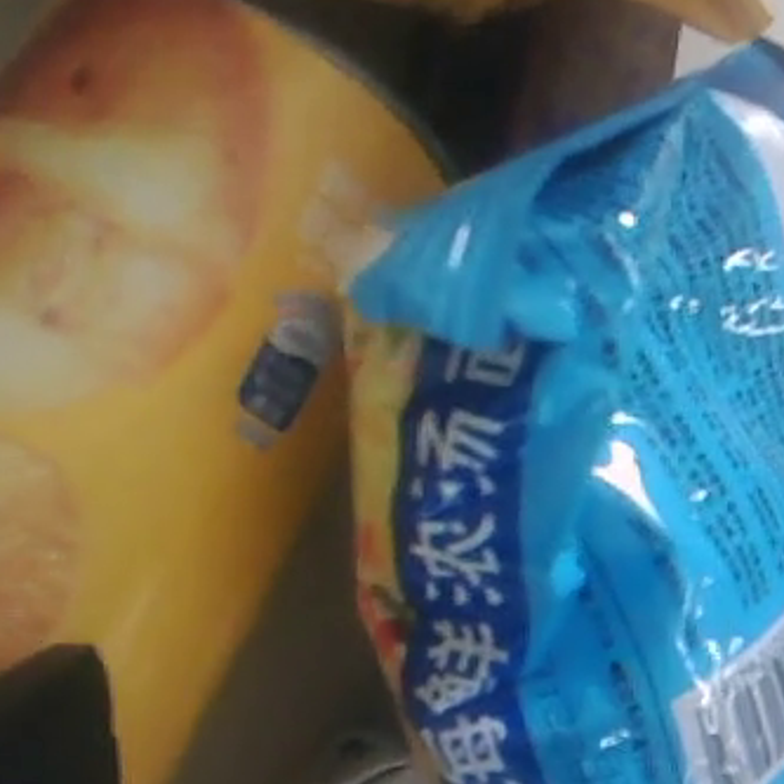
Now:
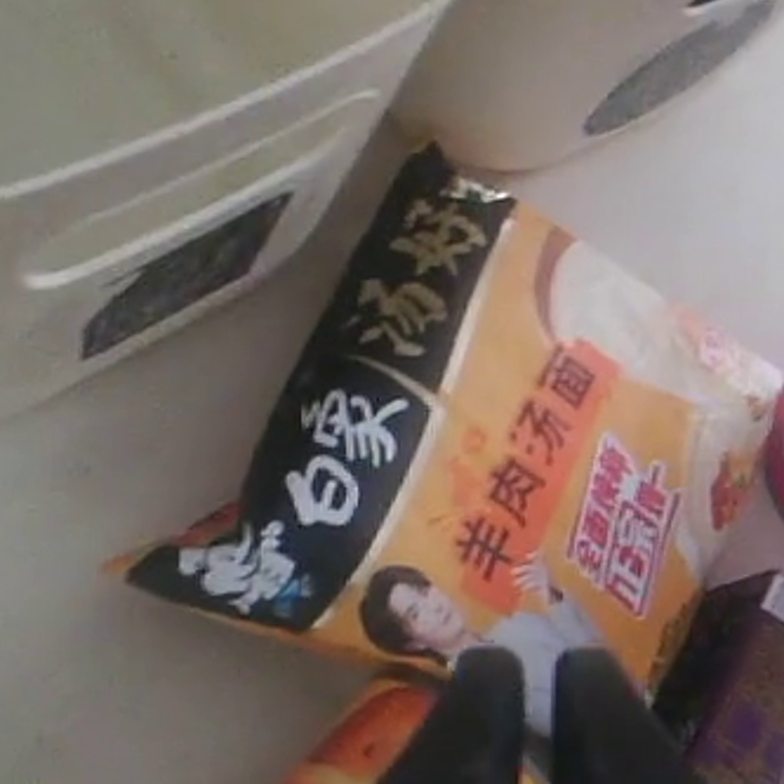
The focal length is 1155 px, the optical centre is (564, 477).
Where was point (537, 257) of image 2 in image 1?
out of view
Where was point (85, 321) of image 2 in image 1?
out of view
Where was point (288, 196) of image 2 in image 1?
out of view
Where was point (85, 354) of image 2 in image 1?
out of view
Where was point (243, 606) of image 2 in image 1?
out of view
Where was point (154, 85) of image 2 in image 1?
out of view
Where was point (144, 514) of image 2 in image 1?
out of view
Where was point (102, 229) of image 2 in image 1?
out of view
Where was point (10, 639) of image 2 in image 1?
out of view
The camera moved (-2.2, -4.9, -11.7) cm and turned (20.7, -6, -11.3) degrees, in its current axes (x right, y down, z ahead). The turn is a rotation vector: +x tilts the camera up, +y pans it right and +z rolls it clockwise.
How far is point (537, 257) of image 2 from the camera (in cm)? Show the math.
Match in image 1: out of view, so can't triangulate
Depth by eye ≈ 32.0 cm
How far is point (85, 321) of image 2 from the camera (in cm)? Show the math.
Match in image 1: out of view, so can't triangulate
Depth by eye ≈ 25.6 cm
